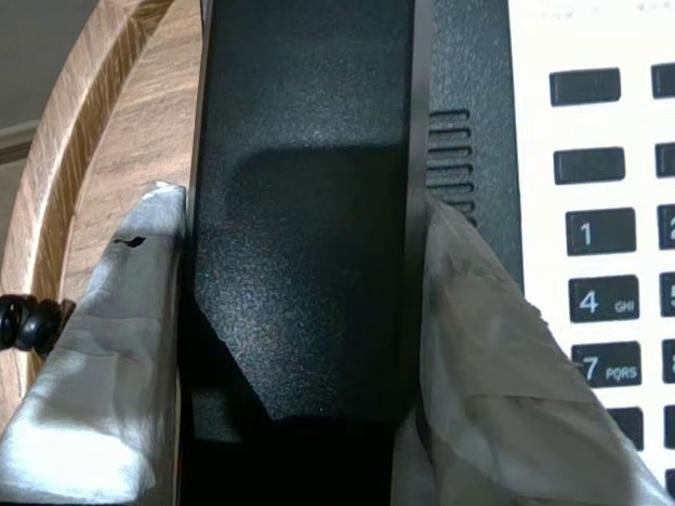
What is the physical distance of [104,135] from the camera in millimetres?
216

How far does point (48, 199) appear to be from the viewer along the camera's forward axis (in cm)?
20.7

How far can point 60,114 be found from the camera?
0.213 metres

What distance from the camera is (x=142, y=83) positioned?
8.62 inches

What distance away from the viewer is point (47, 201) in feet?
0.677

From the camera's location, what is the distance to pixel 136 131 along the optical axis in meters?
0.216

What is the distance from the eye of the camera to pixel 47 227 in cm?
20.5

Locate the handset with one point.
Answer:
(305, 118)

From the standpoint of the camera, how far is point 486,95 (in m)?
0.169
